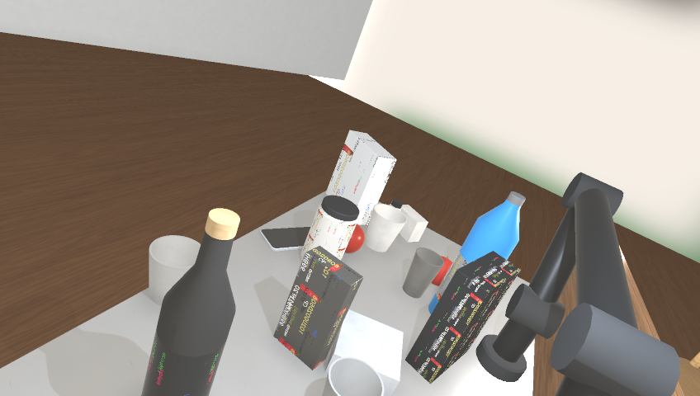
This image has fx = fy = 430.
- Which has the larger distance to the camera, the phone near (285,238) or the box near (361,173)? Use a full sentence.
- Between the phone near (285,238) and the box near (361,173), the greater distance from the camera belongs to the box.
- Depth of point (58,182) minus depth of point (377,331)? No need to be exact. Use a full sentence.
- Relative to the camera, point (58,182) is deeper than point (377,331) by 111cm.
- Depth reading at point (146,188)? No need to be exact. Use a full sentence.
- The distance from the camera to point (146,188) is 205cm.
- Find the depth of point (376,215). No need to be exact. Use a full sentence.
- In camera coordinates, point (376,215) has a depth of 104cm.
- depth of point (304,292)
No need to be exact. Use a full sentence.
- Judging by eye, point (304,292) is 65cm from the camera.
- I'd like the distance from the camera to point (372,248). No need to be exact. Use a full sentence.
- The camera sees point (372,248) at a depth of 107cm.
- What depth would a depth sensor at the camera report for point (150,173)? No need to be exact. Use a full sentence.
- Point (150,173) has a depth from the camera of 218cm.
